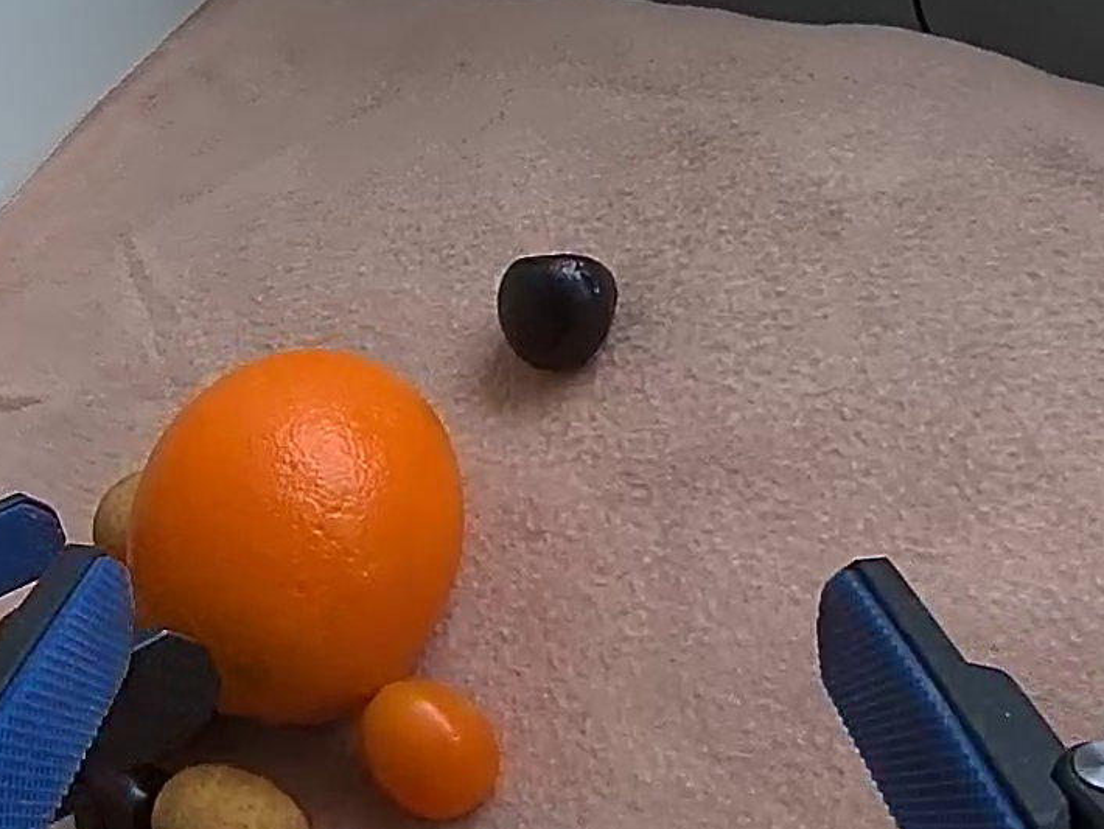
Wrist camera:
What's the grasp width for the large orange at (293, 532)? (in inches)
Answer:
2.4 inches
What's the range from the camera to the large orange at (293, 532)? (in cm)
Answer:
15.7 centimetres
